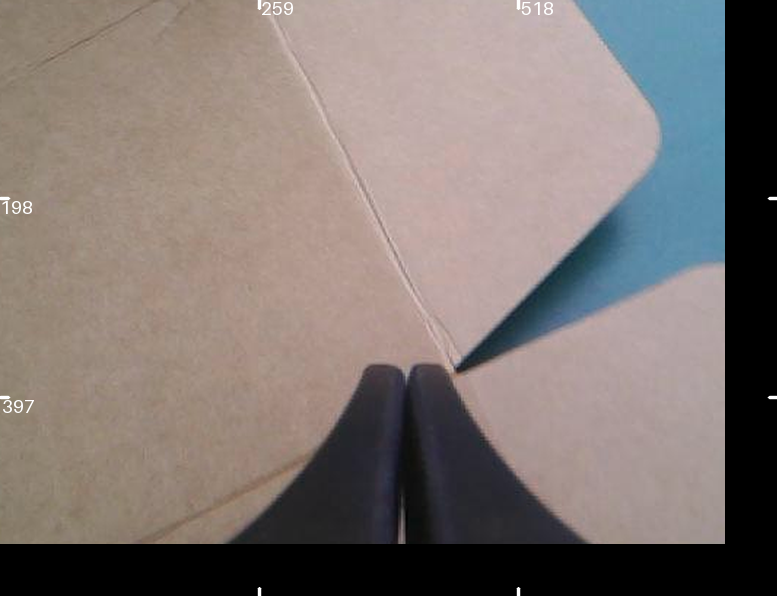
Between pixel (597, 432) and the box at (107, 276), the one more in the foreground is pixel (597, 432).
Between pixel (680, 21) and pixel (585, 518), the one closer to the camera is pixel (585, 518).
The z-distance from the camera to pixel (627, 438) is 8.5 inches.
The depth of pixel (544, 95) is 10.1 inches.
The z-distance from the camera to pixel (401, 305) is 9.0 inches.
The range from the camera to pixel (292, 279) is 9.4 inches.
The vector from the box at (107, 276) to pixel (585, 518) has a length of 6.7 inches.
